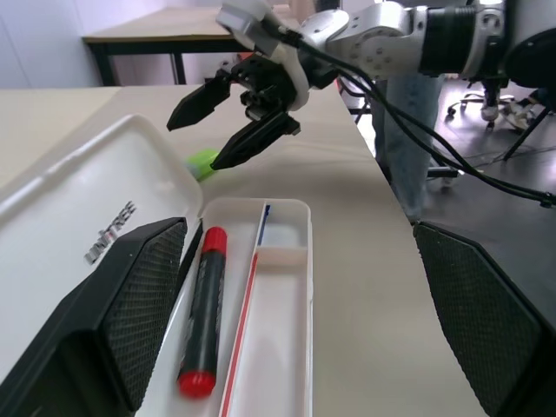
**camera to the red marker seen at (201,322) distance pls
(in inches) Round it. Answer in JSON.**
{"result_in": 7}

